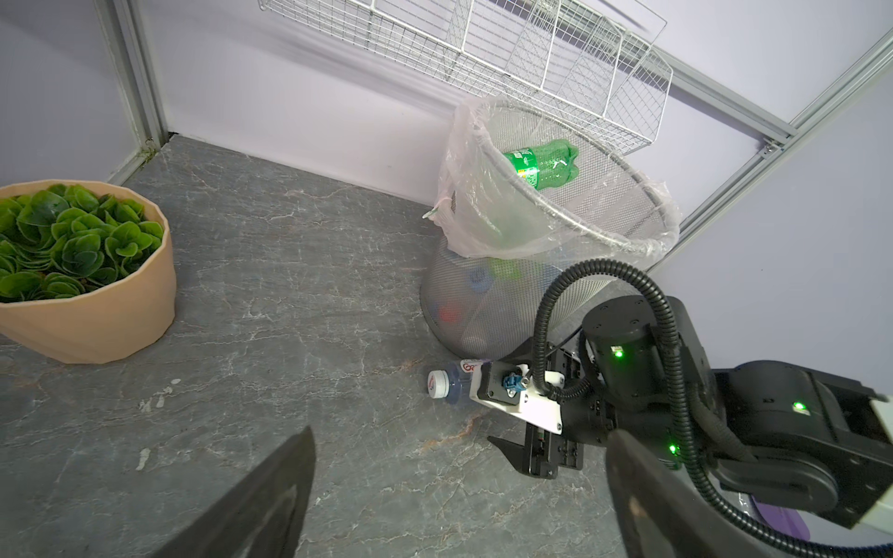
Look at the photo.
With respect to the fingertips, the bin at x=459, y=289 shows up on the right side of the frame.
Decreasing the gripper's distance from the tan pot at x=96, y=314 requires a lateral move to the left.
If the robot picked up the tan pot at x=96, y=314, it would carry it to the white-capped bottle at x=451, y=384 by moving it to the right in the frame.
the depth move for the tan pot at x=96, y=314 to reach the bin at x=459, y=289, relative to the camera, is farther
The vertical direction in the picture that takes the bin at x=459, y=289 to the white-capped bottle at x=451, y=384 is down.
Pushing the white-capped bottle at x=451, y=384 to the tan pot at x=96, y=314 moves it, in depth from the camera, closer
